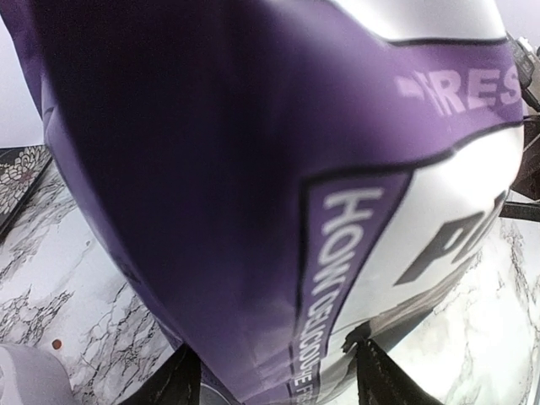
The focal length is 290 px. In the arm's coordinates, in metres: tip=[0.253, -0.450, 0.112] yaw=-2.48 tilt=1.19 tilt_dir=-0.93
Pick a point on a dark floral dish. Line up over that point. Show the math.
Dark floral dish: at (27, 175)
Where the gripper would land: (270, 390)
Offset right in the picture ≈ -0.346 m
Offset up in the picture ≈ 0.212 m
Picture right, in the arm's axes = (cos(yaw), sin(yaw)) = (cos(-2.48), sin(-2.48)) = (-0.789, -0.614)
Picture up, in the arm's axes = (-sin(yaw), cos(yaw)) = (0.614, -0.789)
Move = offset right × picture right + offset up × picture up = -0.346 × (-0.789, -0.614) + 0.212 × (0.614, -0.789) = (0.403, 0.045) m
New position = tip + move = (0.253, -0.450) + (0.403, 0.045) = (0.656, -0.405) m
Distance to move = √(0.403² + 0.045²) = 0.406 m
Already lined up (within 0.02 m)? 0.406 ≥ 0.02, so no
